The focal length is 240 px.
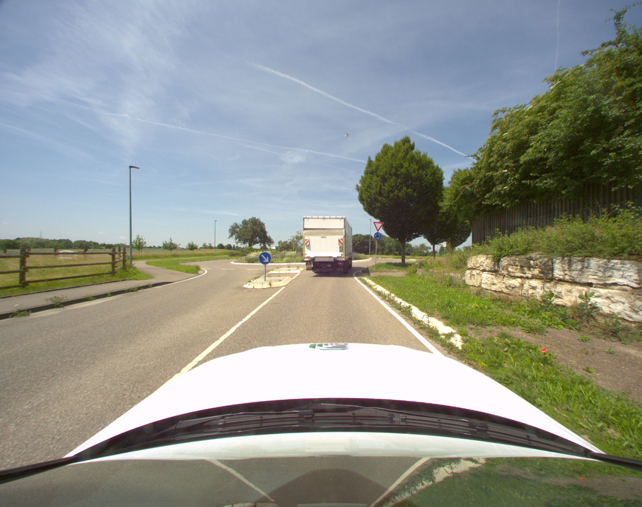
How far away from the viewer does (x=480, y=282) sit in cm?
744

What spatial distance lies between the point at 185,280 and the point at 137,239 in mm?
38570

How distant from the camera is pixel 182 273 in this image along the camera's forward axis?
1777cm

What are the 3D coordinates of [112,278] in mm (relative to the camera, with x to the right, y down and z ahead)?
(-10052, 1231, 11345)

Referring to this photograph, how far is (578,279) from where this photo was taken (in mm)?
4627

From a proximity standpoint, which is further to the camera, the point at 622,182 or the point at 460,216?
the point at 460,216

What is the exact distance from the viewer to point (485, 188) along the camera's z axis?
29.5 feet

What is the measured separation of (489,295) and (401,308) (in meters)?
2.67

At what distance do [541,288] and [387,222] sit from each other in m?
13.8

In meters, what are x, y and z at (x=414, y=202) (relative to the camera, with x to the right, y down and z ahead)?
(6.48, -3.60, 17.57)

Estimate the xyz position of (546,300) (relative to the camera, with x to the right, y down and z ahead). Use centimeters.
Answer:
(458, 100, 498)

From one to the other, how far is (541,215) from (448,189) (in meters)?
3.25

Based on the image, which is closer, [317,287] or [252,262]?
[317,287]

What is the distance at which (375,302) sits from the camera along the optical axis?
7.16 m

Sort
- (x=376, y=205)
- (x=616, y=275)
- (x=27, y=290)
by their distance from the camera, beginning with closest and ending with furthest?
(x=616, y=275)
(x=27, y=290)
(x=376, y=205)

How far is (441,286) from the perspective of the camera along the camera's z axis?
8988 millimetres

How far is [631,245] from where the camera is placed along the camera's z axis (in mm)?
4066

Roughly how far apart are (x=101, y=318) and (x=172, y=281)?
7870 mm

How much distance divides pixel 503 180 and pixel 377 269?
1111 cm

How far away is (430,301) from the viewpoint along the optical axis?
5877 mm

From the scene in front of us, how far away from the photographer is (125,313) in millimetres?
6214

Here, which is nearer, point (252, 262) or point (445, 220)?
point (445, 220)

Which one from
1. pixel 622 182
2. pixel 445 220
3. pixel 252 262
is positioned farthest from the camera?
pixel 252 262
